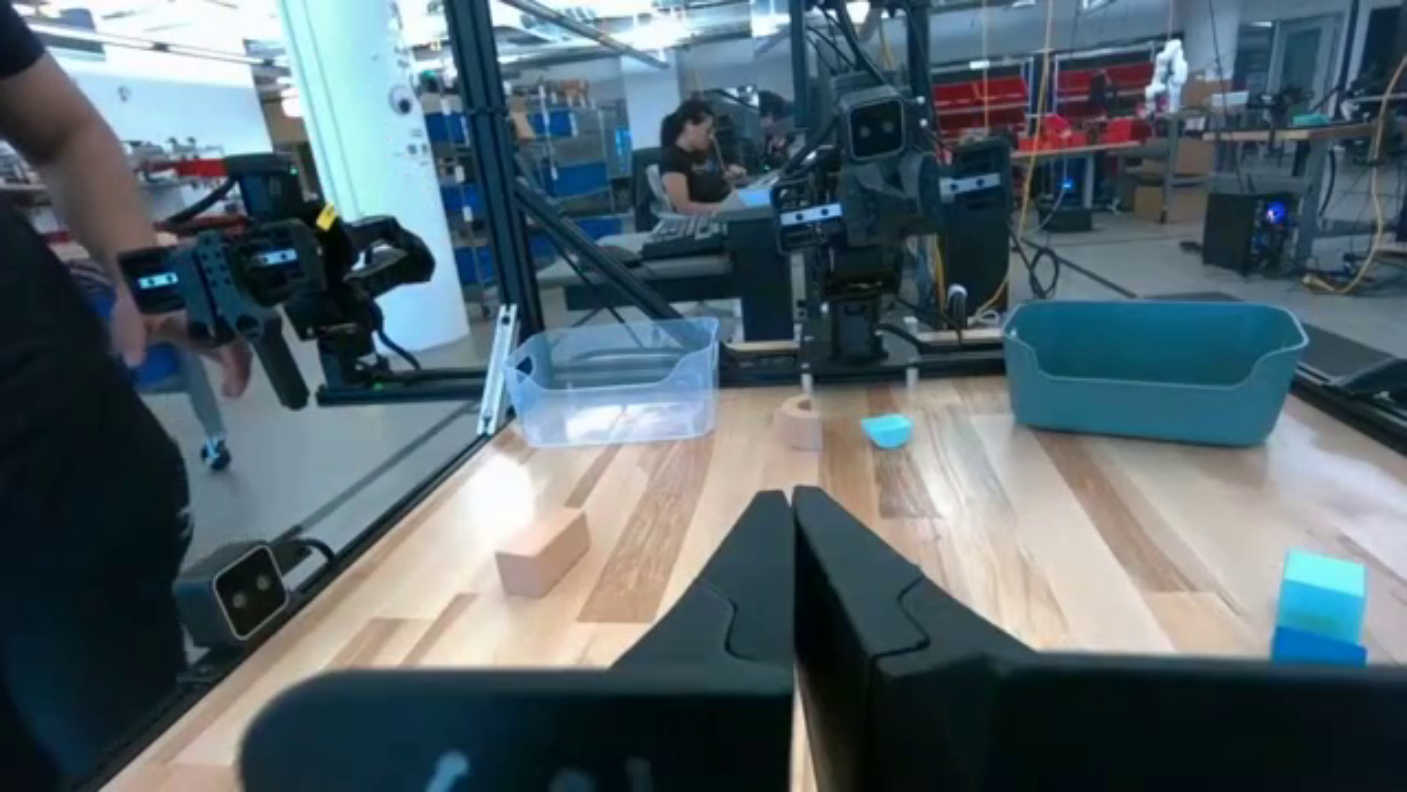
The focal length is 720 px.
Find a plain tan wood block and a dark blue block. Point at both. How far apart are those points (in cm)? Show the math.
Plain tan wood block: at (550, 546), depth: about 44.1 cm
Dark blue block: at (1291, 641), depth: about 31.9 cm
Offset in the image plane: about 36.1 cm
Depth offset = 44.1 - 31.9 = 12.2 cm
Total distance = sqrt(offset in the image plane^2 + depth offset^2) = sqrt(36.1^2 + 12.2^2) = 38.1 cm
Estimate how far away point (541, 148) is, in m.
4.70
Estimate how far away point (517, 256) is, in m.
0.76
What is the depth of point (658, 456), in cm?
62.4
